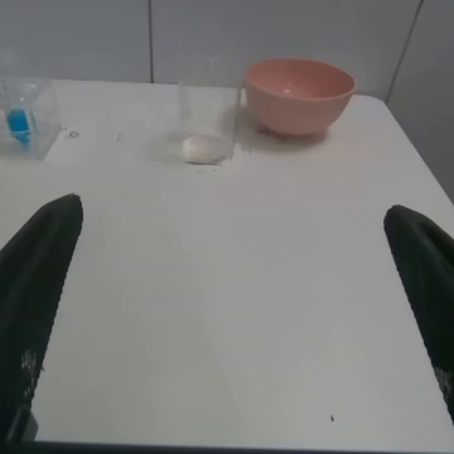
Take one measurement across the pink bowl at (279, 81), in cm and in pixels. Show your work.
Real size: about 12.7 cm
Edges: (246, 96), (349, 96)
Apparent size = 349 - 246 = 103 px
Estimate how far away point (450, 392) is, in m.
0.088
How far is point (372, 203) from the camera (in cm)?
45.5
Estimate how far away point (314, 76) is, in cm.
59.2
